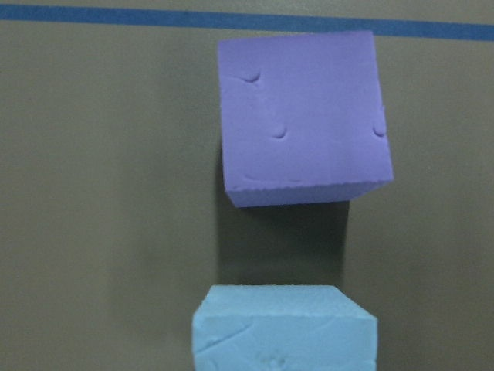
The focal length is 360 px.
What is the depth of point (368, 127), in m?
0.120
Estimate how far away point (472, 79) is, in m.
0.183
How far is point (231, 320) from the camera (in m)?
0.093
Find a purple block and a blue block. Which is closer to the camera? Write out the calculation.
Purple block: pixel (304, 121), depth ≈ 12.0 cm
Blue block: pixel (248, 328), depth ≈ 9.3 cm
Compare the depths: 9.3 < 12.0
Answer: blue block
